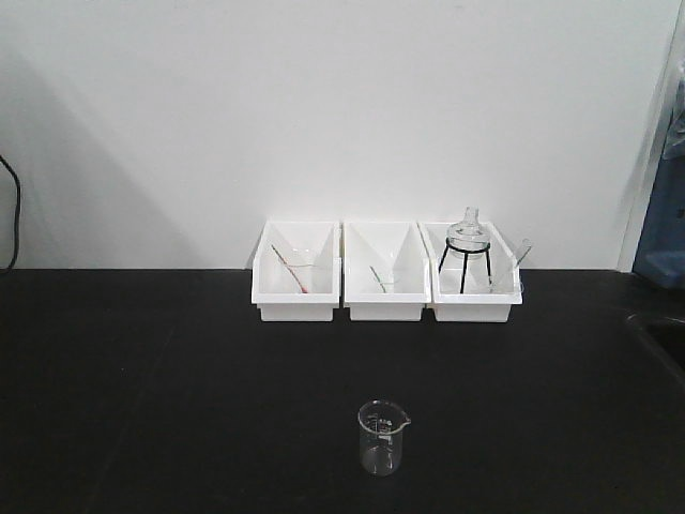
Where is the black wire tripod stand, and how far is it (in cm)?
(485, 250), 104.0 cm
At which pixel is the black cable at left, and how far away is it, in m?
(2, 160), 1.039 m
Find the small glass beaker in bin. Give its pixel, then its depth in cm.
(301, 258), 111.8 cm
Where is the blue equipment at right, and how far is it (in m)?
(659, 257), 1.079 m
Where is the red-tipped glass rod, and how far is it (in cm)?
(302, 287), 106.7 cm
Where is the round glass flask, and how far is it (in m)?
(466, 243), 0.972 m
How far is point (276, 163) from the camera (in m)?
1.054
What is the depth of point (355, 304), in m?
0.932
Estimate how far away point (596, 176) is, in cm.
107.8
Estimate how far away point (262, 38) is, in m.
0.965
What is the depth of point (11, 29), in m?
0.948
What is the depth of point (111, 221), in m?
1.115
